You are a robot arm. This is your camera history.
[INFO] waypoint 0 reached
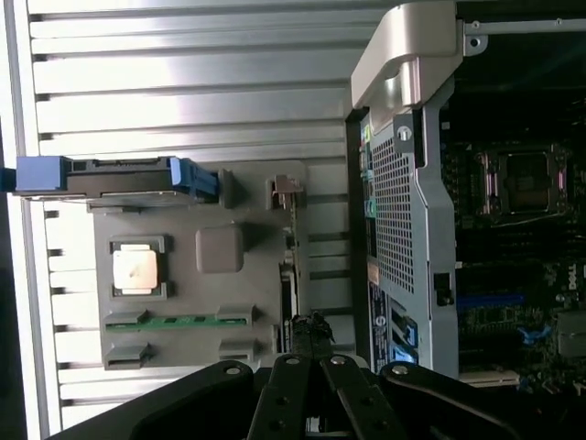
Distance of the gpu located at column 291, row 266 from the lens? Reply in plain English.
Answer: The depth is 12.1 inches.
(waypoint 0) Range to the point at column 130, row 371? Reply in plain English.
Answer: The camera is 15.0 inches from the point at column 130, row 371.
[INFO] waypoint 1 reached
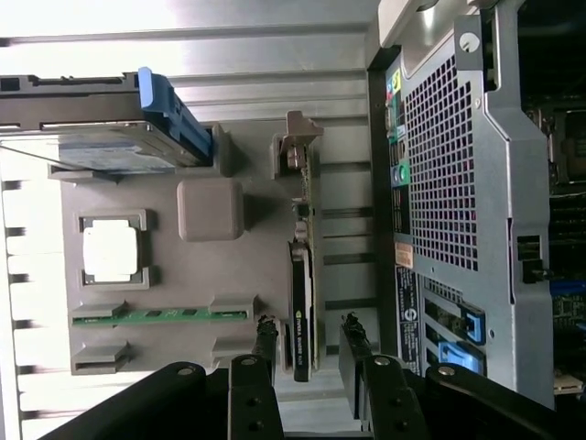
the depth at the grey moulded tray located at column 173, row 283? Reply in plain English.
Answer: 12.0 inches.
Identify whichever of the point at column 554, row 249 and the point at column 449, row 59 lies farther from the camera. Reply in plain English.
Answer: The point at column 554, row 249 is further.
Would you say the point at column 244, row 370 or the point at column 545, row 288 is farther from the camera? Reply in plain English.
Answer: The more distant is the point at column 545, row 288.
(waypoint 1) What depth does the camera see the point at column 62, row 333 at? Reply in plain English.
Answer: About 12.2 inches from the camera.
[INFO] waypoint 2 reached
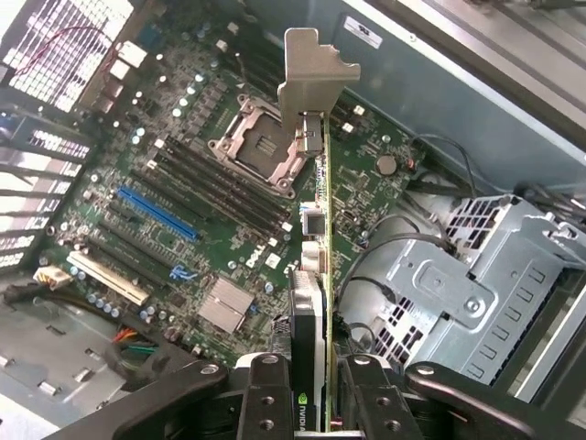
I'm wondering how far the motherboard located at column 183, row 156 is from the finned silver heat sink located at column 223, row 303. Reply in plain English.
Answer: I get 6.1 inches.
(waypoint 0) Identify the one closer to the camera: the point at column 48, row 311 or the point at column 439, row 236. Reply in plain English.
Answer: The point at column 439, row 236, by the look of it.
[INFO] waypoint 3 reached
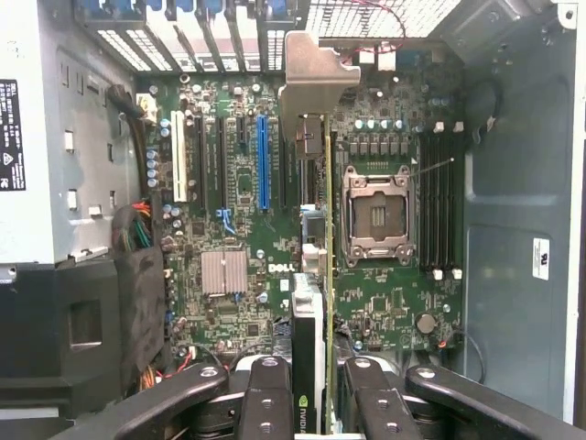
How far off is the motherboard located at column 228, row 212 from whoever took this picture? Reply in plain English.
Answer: About 14.0 inches from the camera.
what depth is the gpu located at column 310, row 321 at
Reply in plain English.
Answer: The gpu located at column 310, row 321 sits about 4.8 inches away.
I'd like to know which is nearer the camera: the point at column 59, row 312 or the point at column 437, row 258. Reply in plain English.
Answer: the point at column 59, row 312
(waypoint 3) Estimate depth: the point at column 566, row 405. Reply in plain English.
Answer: 9.4 inches, roughly.
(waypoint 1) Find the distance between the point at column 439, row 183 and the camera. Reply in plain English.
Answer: 8.4 inches from the camera.
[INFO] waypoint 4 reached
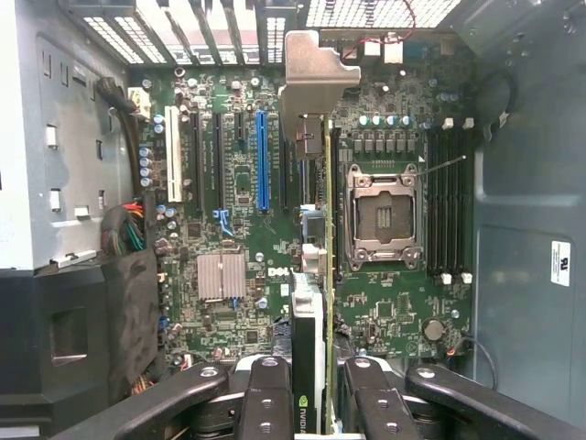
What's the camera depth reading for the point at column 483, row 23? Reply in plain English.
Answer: Maybe 10.5 inches.
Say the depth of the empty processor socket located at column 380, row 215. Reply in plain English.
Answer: Roughly 13.8 inches.
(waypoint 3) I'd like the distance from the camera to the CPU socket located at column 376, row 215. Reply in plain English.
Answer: About 14.5 inches.
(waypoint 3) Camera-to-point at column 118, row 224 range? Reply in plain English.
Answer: About 11.5 inches.
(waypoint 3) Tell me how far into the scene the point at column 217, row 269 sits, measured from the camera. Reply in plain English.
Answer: It's about 14.2 inches away.
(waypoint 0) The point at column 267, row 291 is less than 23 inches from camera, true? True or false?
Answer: true
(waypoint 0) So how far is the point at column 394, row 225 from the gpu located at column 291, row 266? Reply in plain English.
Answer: My estimate is 3.6 inches.
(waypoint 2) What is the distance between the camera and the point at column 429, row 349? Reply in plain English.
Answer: 11.7 inches, roughly.
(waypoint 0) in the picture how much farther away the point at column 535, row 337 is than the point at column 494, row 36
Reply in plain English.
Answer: Depth difference is 5.7 inches.
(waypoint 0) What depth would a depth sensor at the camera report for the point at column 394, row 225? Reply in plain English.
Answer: It's 10.8 inches away.
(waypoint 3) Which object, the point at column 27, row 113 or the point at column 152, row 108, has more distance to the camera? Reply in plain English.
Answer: The point at column 152, row 108.
